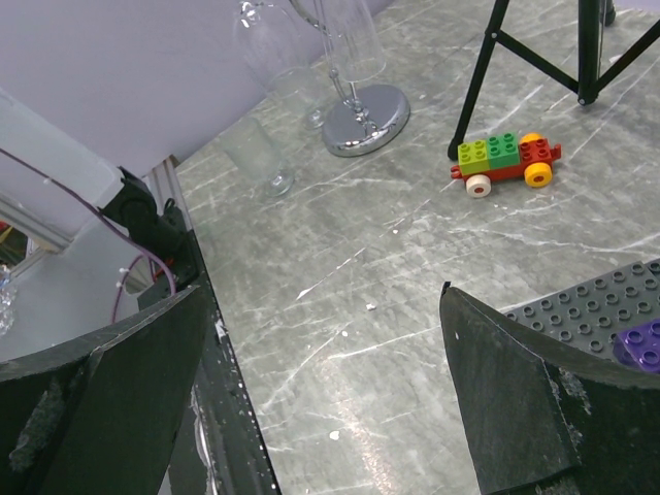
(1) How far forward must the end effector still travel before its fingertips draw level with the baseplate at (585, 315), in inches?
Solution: Approximately 3.8 in.
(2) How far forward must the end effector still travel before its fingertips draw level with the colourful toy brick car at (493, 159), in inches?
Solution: Approximately 11.1 in.
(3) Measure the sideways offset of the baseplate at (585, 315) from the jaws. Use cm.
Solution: 21.8 cm to the right, roughly.
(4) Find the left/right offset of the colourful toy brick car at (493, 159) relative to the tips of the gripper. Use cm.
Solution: About 17.6 cm to the right.
